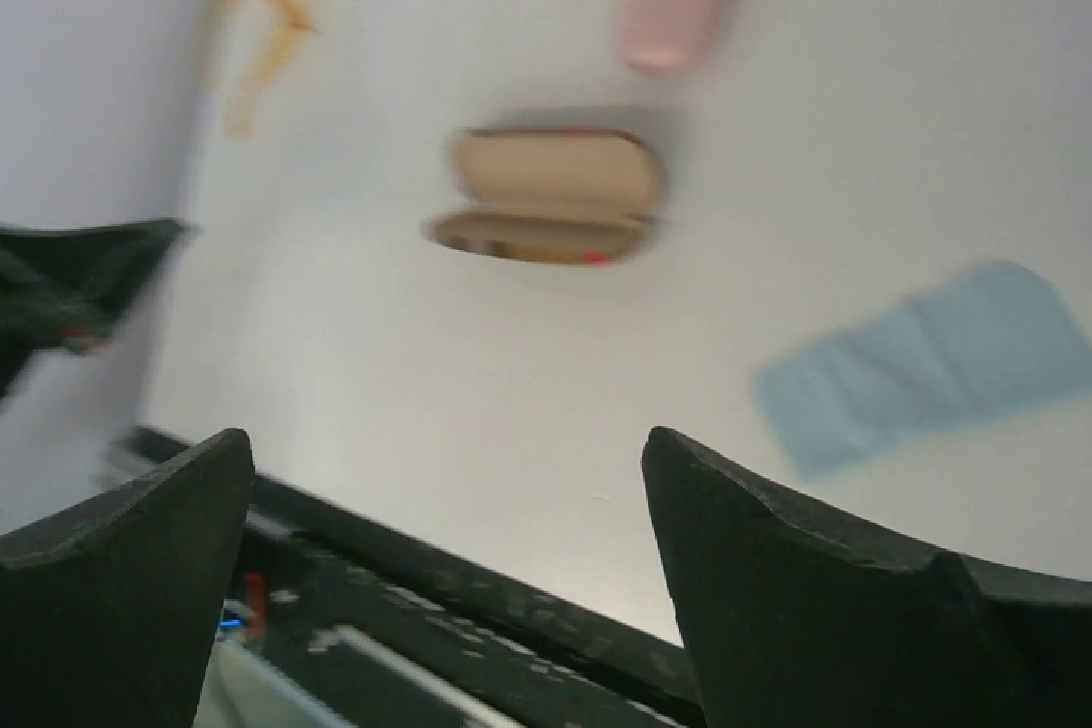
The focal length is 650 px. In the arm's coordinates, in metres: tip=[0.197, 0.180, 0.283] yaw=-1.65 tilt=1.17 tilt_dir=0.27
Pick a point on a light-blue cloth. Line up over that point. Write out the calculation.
Light-blue cloth: at (972, 355)
Spot straight below the gripper: (754, 456)
Gap right in the image ≈ 0.102 m
Gap up in the image ≈ 0.046 m
Image right, in the arm's axes = (cos(yaw), sin(yaw)) = (cos(-1.65), sin(-1.65)) = (-0.079, -0.997)
Image up, in the arm's axes = (-sin(yaw), cos(yaw)) = (0.997, -0.079)
Move = gap right * image right + gap up * image up = 0.102 * (-0.079, -0.997) + 0.046 * (0.997, -0.079) = (0.038, -0.105) m
Goal = tip + move = (0.197, 0.180) + (0.038, -0.105) = (0.235, 0.075) m
Distance to move = sqrt(0.038^2 + (-0.105)^2) = 0.112 m
Already lined up (within 0.02 m)? 0.112 >= 0.02, so no
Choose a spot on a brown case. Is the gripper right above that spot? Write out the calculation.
Brown case: at (563, 185)
Spot straight below the gripper: (754, 456)
Gap right in the image ≈ -0.104 m
Gap up in the image ≈ 0.180 m
Image right, in the arm's axes = (cos(yaw), sin(yaw)) = (cos(-1.65), sin(-1.65)) = (-0.079, -0.997)
Image up, in the arm's axes = (-sin(yaw), cos(yaw)) = (0.997, -0.079)
Move = gap right * image right + gap up * image up = -0.104 * (-0.079, -0.997) + 0.180 * (0.997, -0.079) = (0.188, 0.089) m
Goal = tip + move = (0.197, 0.180) + (0.188, 0.089) = (0.385, 0.269) m
Distance to move = sqrt(0.188^2 + 0.089^2) = 0.208 m
Lined up (within 0.02 m)? 0.208 >= 0.02, so no
